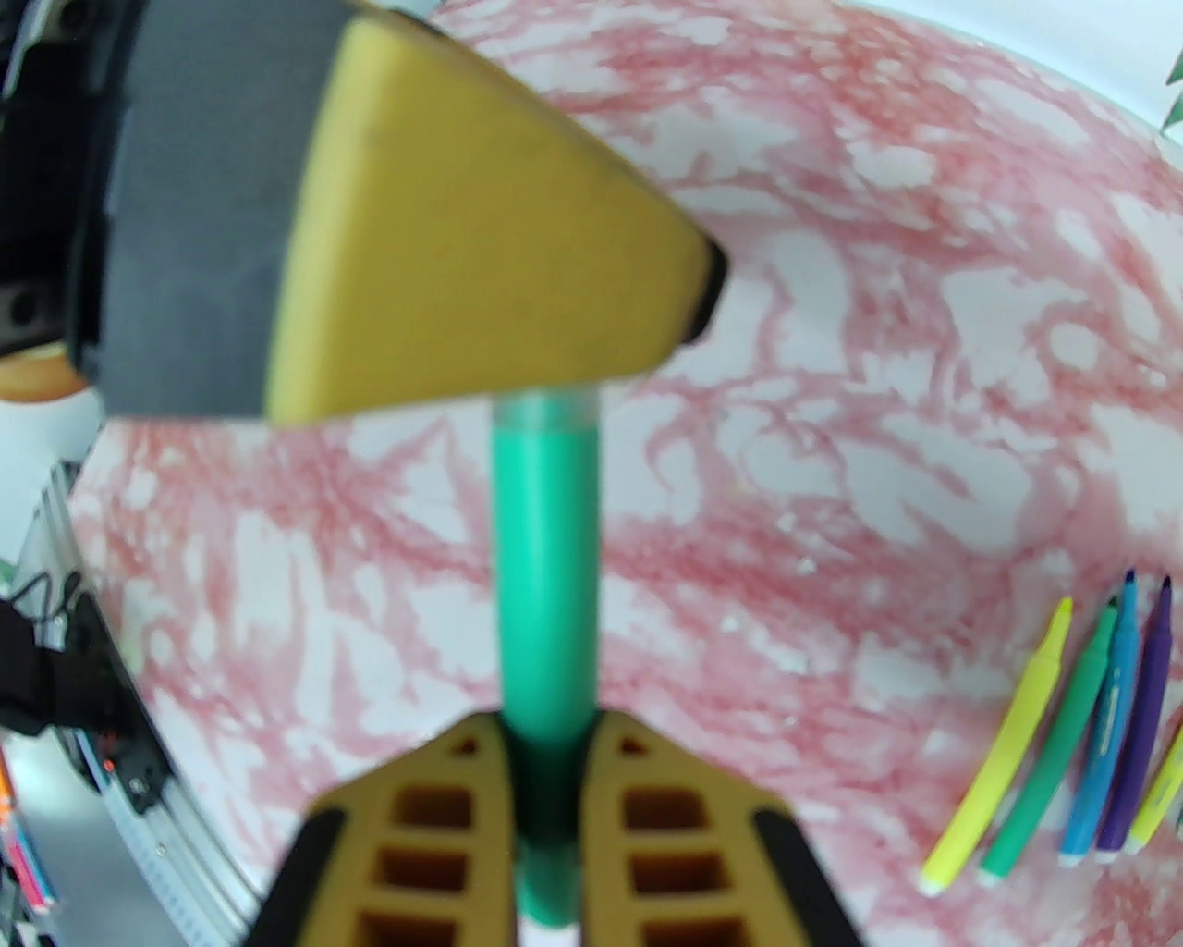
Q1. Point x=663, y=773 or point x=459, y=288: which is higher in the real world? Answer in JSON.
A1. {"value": "point x=459, y=288"}

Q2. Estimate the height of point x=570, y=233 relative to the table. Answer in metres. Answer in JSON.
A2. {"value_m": 0.203}

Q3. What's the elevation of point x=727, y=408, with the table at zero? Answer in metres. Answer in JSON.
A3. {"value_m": 0.000}

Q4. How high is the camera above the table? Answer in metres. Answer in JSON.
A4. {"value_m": 0.240}

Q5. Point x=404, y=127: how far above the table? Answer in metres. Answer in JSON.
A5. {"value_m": 0.219}

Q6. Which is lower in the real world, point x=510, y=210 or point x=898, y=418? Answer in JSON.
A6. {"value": "point x=898, y=418"}

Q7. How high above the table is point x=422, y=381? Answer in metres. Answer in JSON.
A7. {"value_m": 0.204}

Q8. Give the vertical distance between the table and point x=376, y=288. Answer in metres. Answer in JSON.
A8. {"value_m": 0.212}

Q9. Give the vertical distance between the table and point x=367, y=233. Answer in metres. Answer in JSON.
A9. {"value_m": 0.215}

